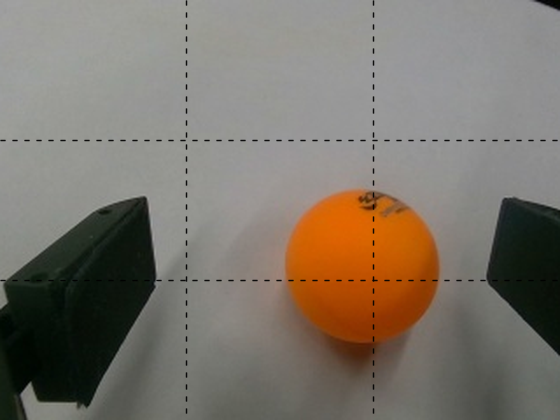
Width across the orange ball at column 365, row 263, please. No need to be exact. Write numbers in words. Four centimetres.
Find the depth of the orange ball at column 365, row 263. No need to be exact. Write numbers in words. Nine centimetres.
